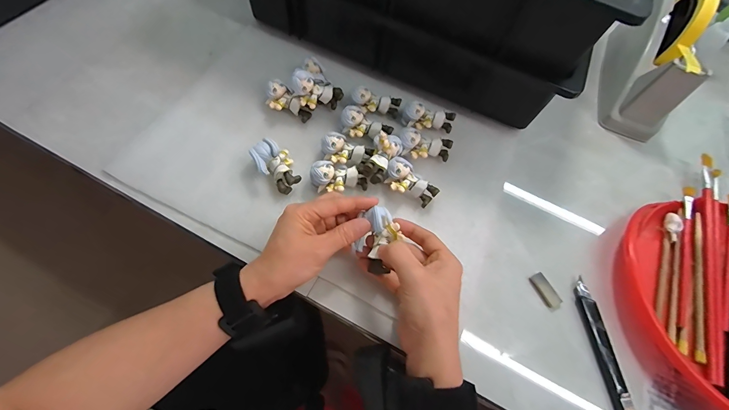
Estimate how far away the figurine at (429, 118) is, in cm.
41.4
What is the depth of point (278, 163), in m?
0.35
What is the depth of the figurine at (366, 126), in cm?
39.8
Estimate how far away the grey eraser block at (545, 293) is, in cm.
34.6
